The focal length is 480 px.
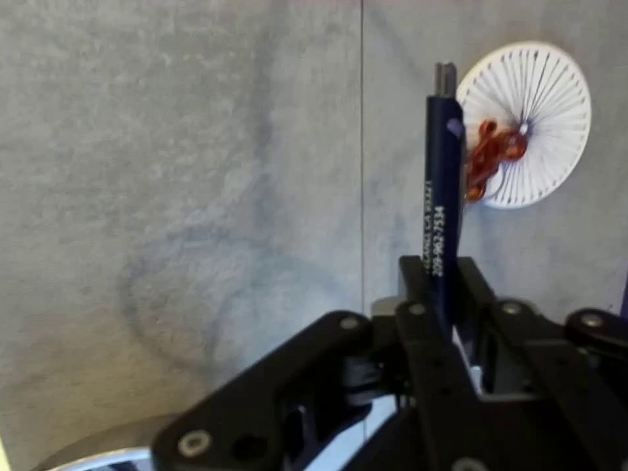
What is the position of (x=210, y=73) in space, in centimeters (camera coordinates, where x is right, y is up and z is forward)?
(-5.5, 8.8, 26.5)

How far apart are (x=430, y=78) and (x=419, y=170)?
0.058 m

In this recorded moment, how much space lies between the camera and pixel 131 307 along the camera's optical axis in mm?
294

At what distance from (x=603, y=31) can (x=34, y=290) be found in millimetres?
390

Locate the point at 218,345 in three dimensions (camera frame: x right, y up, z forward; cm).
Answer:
(-6.1, -7.1, 31.4)

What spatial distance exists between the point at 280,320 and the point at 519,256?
18.3 centimetres

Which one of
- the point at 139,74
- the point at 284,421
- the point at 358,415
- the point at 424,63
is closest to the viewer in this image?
the point at 284,421

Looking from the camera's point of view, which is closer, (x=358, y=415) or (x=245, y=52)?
(x=358, y=415)

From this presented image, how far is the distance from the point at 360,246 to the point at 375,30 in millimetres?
133

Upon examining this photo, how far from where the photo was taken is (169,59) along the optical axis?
0.849ft

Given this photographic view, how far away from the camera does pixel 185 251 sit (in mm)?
291

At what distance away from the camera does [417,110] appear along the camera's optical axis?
298 millimetres

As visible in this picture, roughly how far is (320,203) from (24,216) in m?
0.161

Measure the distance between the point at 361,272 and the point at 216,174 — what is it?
114 mm

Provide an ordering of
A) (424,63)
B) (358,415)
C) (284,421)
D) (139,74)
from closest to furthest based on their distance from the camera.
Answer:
(284,421) → (358,415) → (139,74) → (424,63)

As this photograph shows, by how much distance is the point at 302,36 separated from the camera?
0.886 feet

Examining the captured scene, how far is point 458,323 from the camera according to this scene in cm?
15.2

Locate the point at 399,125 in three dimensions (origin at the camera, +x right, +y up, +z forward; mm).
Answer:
(54, 69, 299)

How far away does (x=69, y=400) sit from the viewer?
301 mm

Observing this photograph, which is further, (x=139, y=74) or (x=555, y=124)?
(x=555, y=124)

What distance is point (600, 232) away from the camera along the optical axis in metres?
0.363

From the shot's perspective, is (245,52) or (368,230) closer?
(245,52)

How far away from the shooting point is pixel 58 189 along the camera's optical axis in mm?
266
